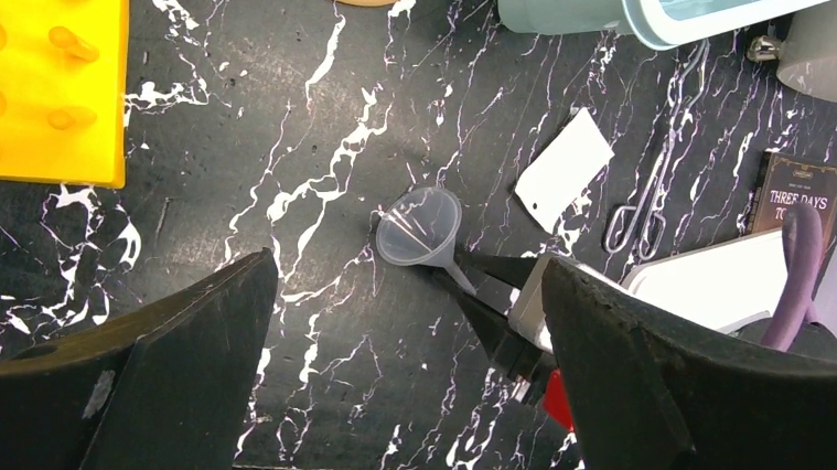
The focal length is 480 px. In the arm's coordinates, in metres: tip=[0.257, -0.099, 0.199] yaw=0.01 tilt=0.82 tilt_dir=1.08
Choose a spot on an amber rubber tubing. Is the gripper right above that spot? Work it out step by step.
Amber rubber tubing: at (361, 0)
Where the gripper would land: (280, 191)
Error right in the picture: about 0.055 m
Error up in the picture: about 0.122 m
Picture right, in the arm's axes = (cos(yaw), sin(yaw)) = (cos(0.01), sin(0.01)) = (1.000, 0.010)
Picture up, in the arm's axes = (-sin(yaw), cos(yaw)) = (-0.010, 1.000)
Move = error right * picture right + error up * picture up = 0.055 * (1.000, 0.010) + 0.122 * (-0.010, 1.000) = (0.054, 0.123) m
New position = tip + move = (0.257, -0.099) + (0.054, 0.123) = (0.311, 0.024) m
Distance to move = sqrt(0.054^2 + 0.123^2) = 0.134 m
Lined up (within 0.02 m)? 0.134 >= 0.02, so no
